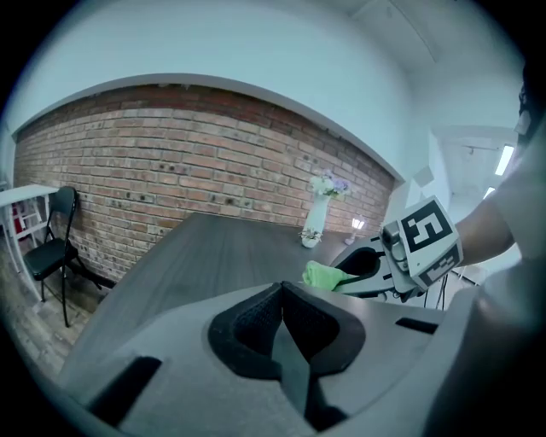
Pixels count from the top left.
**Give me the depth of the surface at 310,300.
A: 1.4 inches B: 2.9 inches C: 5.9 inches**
B

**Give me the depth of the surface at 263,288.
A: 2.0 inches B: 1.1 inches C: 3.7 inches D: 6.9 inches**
C

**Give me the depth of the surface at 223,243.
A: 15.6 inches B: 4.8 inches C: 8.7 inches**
A

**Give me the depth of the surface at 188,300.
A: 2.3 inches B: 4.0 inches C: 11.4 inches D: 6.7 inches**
D

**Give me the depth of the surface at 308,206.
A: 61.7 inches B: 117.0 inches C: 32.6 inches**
C

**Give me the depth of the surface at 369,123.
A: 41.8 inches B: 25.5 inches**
B

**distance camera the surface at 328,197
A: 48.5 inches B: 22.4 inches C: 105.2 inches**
B

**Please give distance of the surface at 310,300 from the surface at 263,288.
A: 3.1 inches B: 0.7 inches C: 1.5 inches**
C

